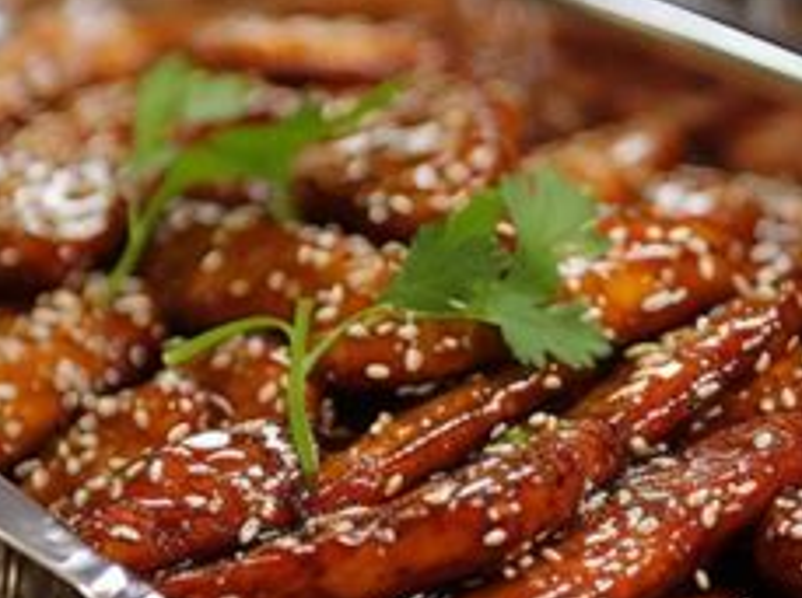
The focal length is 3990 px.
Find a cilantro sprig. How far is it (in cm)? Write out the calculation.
Location: (457, 285)
Endpoints: (169, 361), (604, 236)
Span in pixels = √((604 − 169)² + (361 − 236)²) = 453 px
Real span ≈ 6.5 cm
Distance from the camera = focal length × real span ÷ span in pixels = 3990 × 6.5 ÷ 453 = 57.3 cm
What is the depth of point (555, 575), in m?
0.517
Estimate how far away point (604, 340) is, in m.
0.570
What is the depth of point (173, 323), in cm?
61.4
